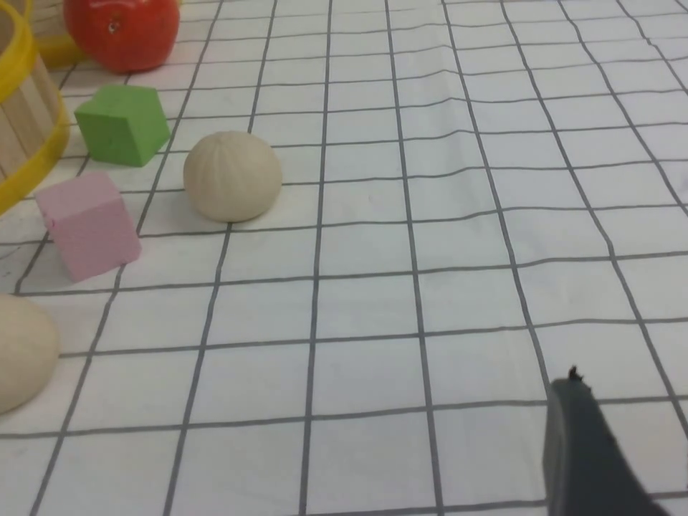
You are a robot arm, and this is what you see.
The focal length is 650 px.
deeper of the white checked tabletop at pixel (558, 142) and the pink cube at pixel (89, 225) ... the white checked tabletop
closer to viewer the surface at (417, 105) vs the surface at (137, 365) ... the surface at (137, 365)
the surface at (94, 179) z-depth ... 33 cm
extra depth of the surface at (31, 158) over the surface at (669, 472) ... 17 cm
depth of the surface at (265, 110) ... 44 cm
3D dist the white checked tabletop at pixel (558, 142) to the pink cube at pixel (89, 225) ... 26 cm
